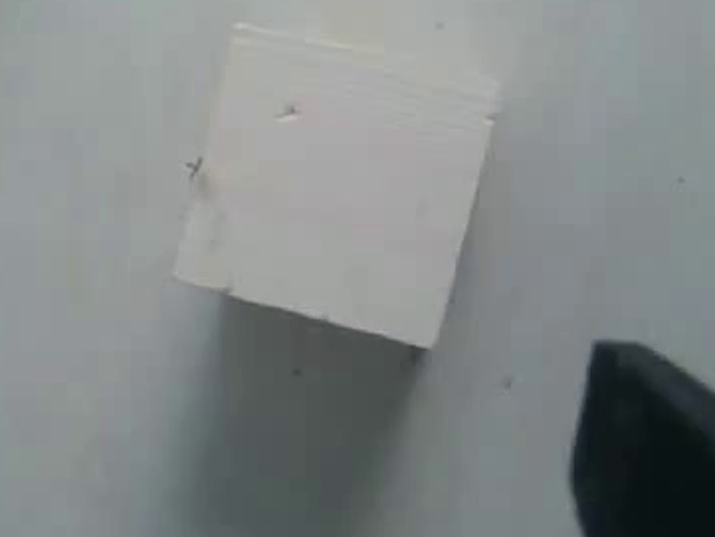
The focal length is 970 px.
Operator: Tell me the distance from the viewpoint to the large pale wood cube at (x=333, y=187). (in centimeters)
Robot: The camera is 28.1 centimeters from the large pale wood cube at (x=333, y=187).
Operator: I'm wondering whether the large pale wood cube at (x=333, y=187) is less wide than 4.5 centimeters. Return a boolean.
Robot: false
